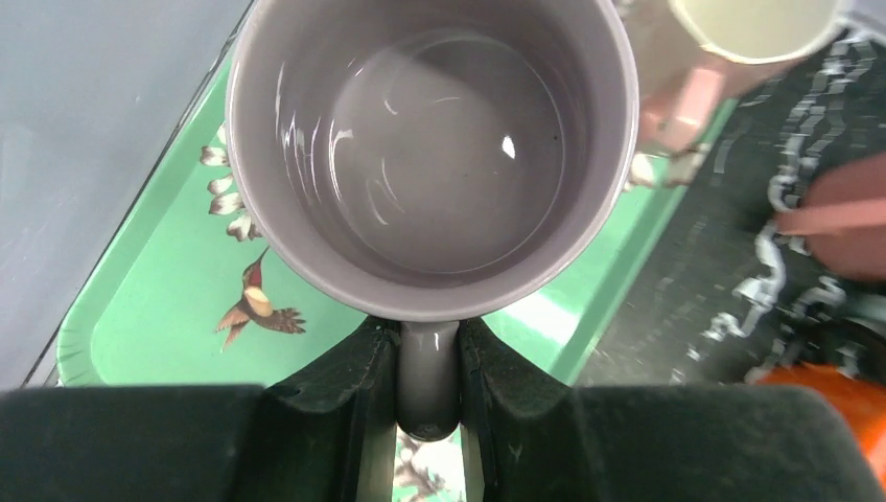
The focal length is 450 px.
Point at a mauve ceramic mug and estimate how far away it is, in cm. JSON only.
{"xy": [432, 120], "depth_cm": 13.2}
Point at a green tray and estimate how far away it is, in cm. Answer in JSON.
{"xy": [139, 337], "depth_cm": 31.0}
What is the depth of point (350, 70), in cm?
12.6
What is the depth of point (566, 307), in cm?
30.1
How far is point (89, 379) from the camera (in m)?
0.304
